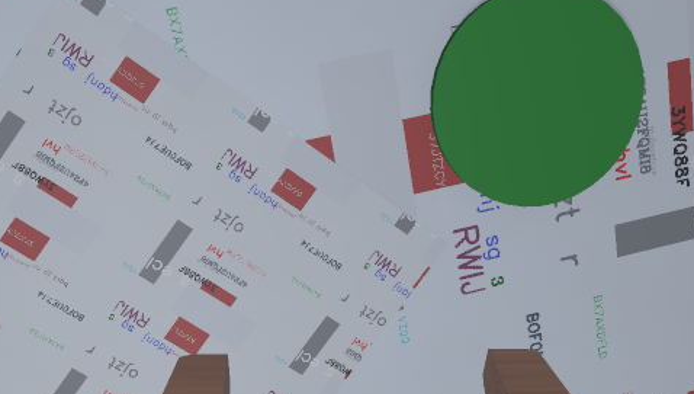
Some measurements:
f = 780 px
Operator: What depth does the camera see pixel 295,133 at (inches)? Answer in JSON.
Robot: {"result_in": 13.8}
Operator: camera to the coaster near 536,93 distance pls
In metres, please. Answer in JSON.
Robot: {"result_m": 0.368}
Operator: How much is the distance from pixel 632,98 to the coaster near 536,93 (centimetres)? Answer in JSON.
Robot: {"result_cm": 4.9}
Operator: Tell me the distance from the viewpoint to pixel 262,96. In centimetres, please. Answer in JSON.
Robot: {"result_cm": 34.5}
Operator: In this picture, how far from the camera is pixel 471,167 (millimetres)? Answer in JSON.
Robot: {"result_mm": 370}
